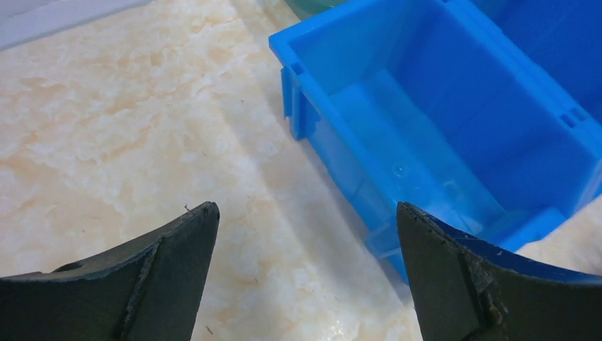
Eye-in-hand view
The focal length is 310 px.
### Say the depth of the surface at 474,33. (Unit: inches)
Approximately 9.4 in.

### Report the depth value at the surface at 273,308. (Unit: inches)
Roughly 10.6 in.

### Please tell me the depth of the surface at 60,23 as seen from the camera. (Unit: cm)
Roughly 37.6 cm from the viewpoint.

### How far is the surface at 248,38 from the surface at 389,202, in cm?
Approximately 28.3 cm.

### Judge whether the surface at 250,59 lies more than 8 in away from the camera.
yes

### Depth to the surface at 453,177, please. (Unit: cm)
Somewhere near 31.3 cm.

